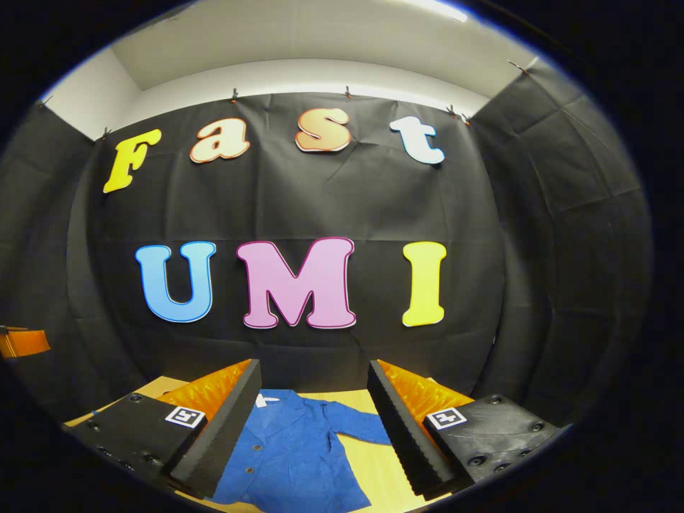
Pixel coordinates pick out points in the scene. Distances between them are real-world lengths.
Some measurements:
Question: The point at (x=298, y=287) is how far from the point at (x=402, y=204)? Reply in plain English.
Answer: The segment joining the point at (x=402, y=204) and the point at (x=298, y=287) has a length of 44.7 cm.

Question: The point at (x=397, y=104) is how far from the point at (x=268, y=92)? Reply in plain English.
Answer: The segment joining the point at (x=268, y=92) and the point at (x=397, y=104) has a length of 58.2 cm.

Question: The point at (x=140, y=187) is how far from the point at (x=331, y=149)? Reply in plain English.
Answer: The segment joining the point at (x=331, y=149) and the point at (x=140, y=187) has a length of 73.0 cm.

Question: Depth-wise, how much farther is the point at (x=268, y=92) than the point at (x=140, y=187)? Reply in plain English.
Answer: With the point at (x=140, y=187) set to zero depth, the point at (x=268, y=92) sits at 18.3 cm.

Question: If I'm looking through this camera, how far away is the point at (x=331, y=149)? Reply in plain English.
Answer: The estimated depth of the point at (x=331, y=149) from the camera is 71.5 cm.

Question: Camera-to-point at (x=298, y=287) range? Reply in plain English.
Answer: Relative to the camera, the point at (x=298, y=287) sits at a depth of 64.6 cm.

